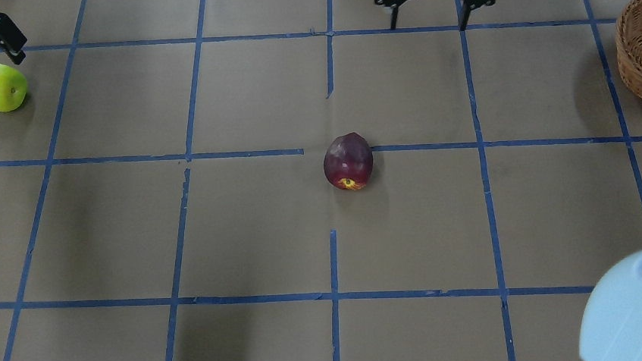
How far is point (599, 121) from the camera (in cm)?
87.6
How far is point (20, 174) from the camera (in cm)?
90.2
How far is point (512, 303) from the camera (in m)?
0.77
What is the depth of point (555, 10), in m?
0.98
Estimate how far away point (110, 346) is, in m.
0.77
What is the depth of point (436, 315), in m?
0.77
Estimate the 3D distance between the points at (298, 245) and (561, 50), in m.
0.58
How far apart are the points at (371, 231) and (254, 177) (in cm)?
21.1
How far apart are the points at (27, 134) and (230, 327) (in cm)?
50.8
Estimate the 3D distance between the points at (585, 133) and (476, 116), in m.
0.18
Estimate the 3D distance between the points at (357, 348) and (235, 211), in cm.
28.1
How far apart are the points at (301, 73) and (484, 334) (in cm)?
52.3
